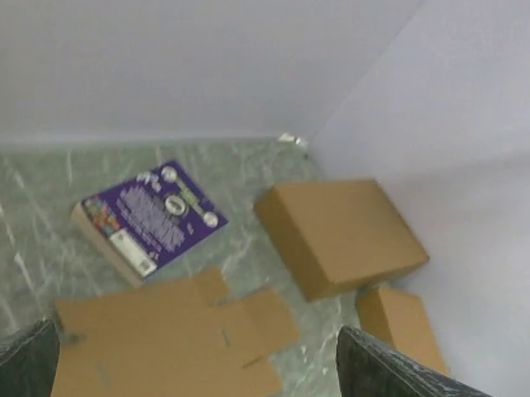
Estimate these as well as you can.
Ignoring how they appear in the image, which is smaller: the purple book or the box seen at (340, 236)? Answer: The purple book
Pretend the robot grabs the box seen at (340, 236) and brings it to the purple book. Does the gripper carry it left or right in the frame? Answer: Left
